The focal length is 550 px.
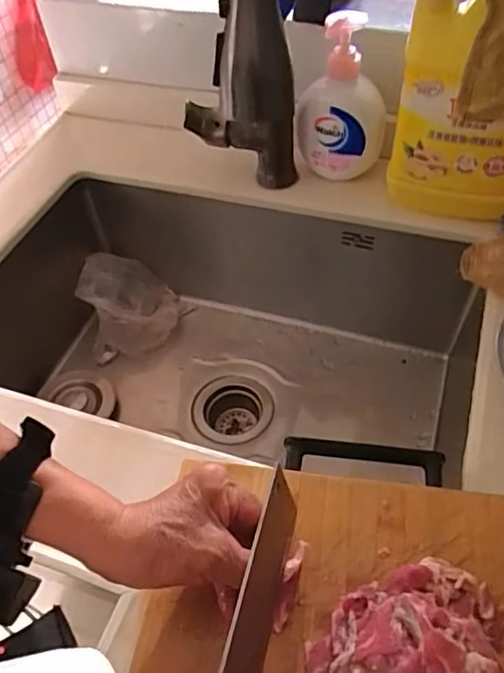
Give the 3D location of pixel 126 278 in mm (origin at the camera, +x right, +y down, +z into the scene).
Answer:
(-180, -82, 801)

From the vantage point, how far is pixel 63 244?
0.79 meters

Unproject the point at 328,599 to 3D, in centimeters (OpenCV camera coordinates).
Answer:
(5.1, 17.4, 36.2)

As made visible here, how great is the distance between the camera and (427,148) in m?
0.57

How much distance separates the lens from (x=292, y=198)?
68.2 centimetres

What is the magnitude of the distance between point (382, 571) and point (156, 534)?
16.0 cm

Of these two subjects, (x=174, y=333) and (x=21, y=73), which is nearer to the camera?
(x=174, y=333)

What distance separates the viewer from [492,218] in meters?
0.61

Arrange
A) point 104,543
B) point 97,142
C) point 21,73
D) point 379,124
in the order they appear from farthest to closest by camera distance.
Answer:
point 21,73, point 97,142, point 379,124, point 104,543

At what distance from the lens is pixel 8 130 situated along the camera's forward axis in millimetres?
1858

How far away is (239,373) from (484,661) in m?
0.52

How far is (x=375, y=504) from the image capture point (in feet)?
1.30

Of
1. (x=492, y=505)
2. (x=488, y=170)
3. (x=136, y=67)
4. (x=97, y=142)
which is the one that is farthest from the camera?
(x=97, y=142)

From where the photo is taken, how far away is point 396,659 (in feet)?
1.02

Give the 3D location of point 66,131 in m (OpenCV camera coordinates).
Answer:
(-0.274, -0.303, 0.829)

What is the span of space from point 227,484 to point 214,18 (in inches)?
22.80

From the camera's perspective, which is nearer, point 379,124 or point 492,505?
point 492,505

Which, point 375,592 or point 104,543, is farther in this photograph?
point 375,592

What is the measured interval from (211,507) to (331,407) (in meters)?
0.43

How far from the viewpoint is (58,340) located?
31.97 inches

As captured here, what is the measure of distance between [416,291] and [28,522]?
557 millimetres

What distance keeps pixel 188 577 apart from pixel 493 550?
211 millimetres

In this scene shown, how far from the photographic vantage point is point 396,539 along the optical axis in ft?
1.25
